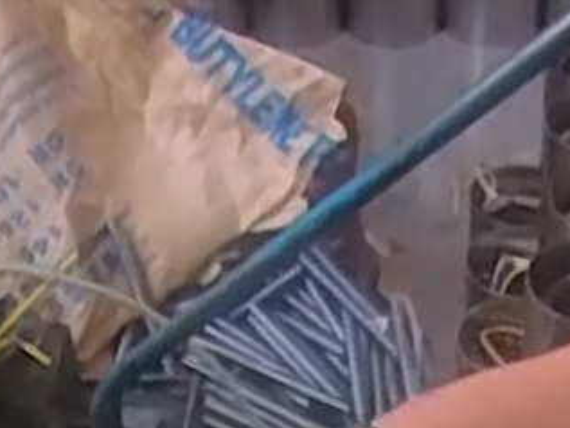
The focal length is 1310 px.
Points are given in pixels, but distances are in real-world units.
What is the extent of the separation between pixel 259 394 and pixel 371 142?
2.768 feet

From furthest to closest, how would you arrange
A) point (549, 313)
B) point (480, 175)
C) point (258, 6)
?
point (258, 6), point (480, 175), point (549, 313)

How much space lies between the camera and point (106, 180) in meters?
1.044

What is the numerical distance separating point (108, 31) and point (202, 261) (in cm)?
20.8

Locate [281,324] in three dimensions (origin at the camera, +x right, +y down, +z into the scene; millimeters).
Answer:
(-3, 89, 1054)

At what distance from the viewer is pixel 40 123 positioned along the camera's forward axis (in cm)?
102.3

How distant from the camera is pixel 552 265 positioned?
0.908 metres

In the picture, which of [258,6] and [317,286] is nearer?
[317,286]

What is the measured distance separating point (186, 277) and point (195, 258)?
27mm

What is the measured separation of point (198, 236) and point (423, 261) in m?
0.318

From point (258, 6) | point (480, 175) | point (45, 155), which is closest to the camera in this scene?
point (45, 155)

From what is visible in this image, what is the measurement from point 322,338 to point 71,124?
264 mm

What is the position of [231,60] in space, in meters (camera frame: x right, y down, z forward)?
(-0.044, -0.125, 1.060)

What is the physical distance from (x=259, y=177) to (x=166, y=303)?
12.7cm

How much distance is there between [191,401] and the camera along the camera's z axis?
31.68 inches

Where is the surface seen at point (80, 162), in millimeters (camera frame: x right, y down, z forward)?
(-163, -41, 1030)

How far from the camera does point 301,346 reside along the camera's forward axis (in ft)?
3.459

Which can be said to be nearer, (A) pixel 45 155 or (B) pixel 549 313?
(B) pixel 549 313

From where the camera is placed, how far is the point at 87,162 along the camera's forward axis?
40.77 inches

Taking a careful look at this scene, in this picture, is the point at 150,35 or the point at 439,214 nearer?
the point at 150,35

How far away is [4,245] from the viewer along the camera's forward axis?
1.011 m

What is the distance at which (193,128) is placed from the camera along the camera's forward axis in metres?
1.064

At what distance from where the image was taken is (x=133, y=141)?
3.496ft
